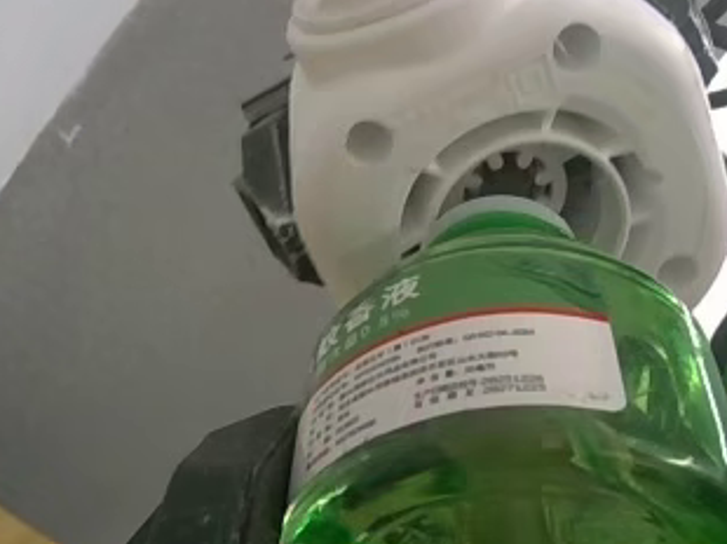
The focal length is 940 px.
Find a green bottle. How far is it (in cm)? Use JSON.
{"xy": [594, 446], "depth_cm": 7.0}
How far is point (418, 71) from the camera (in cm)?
11.3
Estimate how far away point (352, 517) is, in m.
0.075
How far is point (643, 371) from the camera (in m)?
0.077
